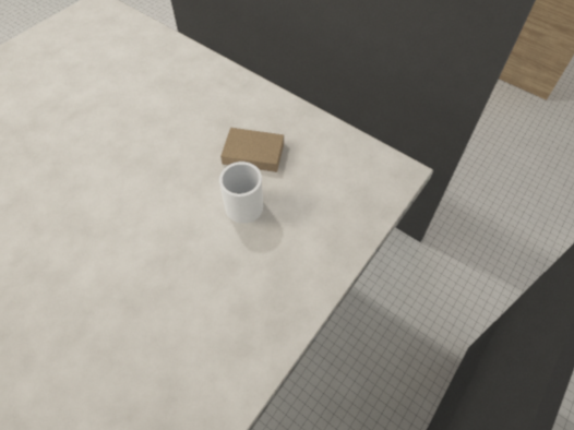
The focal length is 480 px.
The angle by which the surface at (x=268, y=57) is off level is 90 deg.
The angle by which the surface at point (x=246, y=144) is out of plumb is 90 deg.
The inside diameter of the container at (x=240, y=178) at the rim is 6 centimeters.
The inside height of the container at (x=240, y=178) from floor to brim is 9 centimeters.
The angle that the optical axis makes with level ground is 59 deg.
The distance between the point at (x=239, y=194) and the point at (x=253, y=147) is 16 centimeters.
